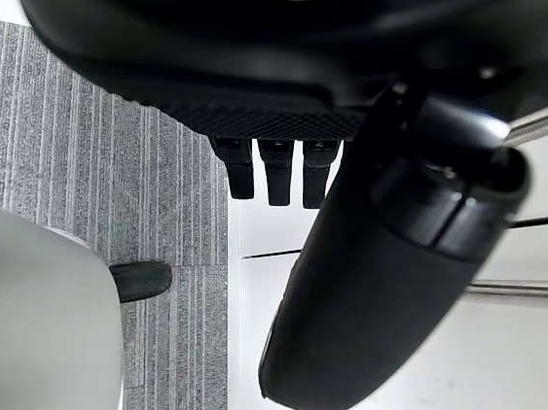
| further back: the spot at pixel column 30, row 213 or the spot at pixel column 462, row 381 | the spot at pixel column 30, row 213 |
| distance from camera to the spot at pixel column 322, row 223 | 1.9 inches |
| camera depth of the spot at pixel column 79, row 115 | 22.6 inches |
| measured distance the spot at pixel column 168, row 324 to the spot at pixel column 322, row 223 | 23.3 inches |
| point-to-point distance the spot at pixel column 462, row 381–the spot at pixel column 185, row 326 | 20.7 inches |
